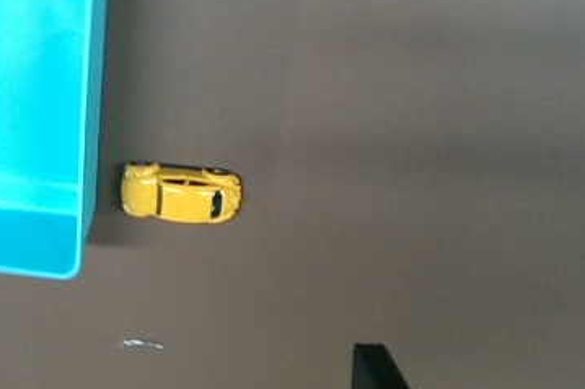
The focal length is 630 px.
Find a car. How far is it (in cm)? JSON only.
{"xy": [181, 194], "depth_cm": 54.3}
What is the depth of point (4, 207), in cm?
59.1
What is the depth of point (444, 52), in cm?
53.7
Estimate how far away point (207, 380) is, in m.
0.63
